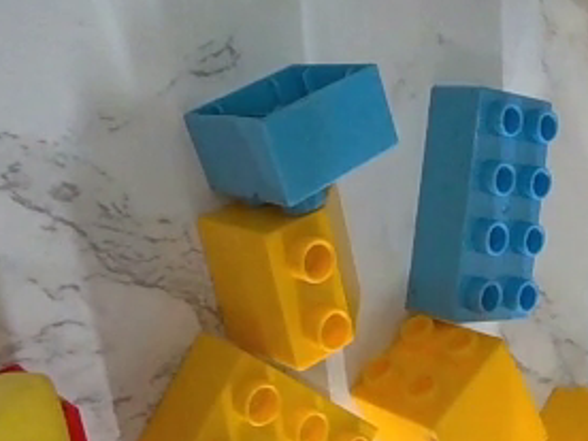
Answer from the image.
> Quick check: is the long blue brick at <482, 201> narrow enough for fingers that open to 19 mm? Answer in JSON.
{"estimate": false}
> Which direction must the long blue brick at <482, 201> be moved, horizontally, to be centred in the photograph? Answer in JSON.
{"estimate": "left"}
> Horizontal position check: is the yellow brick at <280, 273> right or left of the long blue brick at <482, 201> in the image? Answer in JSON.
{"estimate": "left"}
